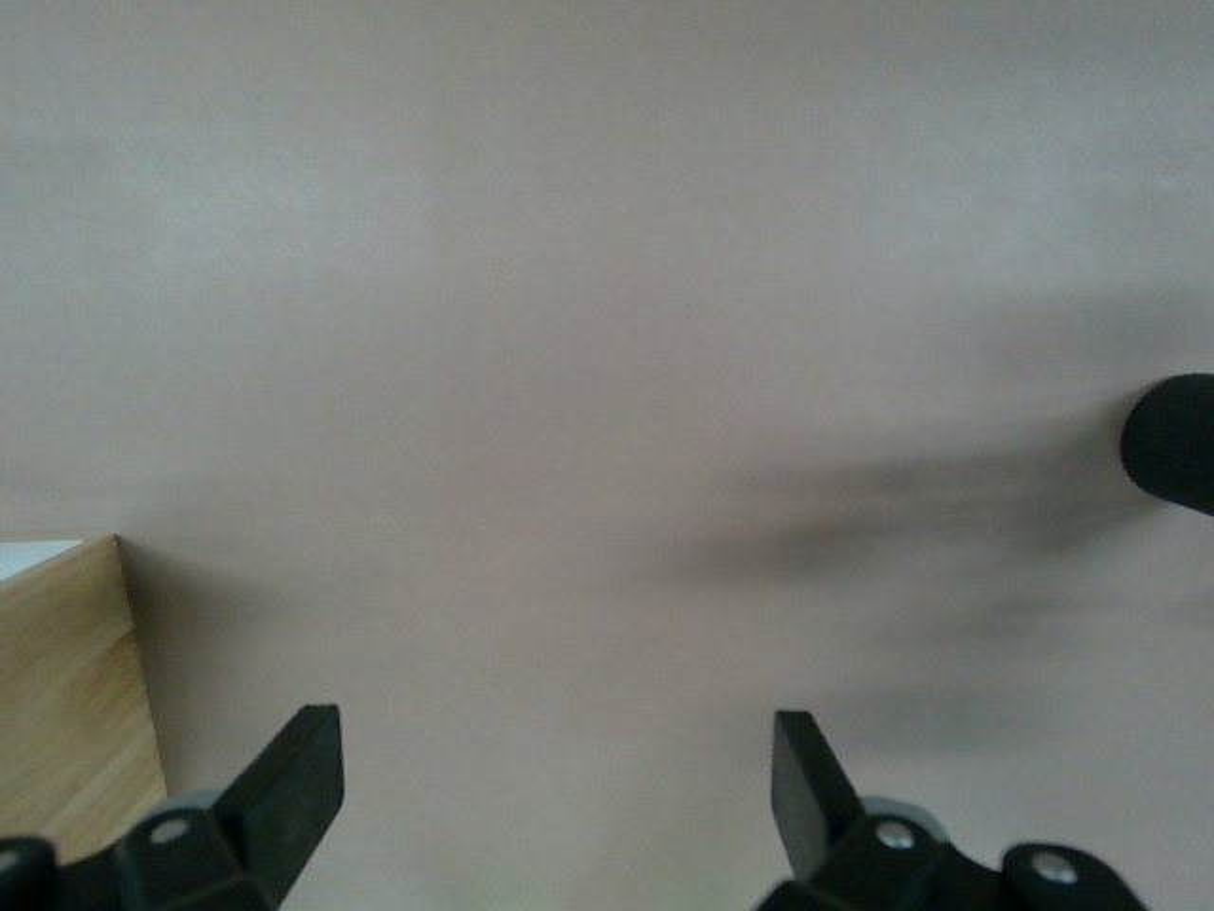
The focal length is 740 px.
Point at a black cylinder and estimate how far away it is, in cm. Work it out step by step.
Position in the image: (1169, 426)
Opposite edges: (1167, 380), (1167, 500)
Apparent size = 500 - 380 = 120 px
Actual size ~ 8.8 cm
Depth = focal length * actual size / apparent size = 740 * 8.8 / 120 = 54.3 cm
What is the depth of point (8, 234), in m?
0.488
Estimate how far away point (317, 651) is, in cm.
56.2
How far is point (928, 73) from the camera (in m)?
0.485
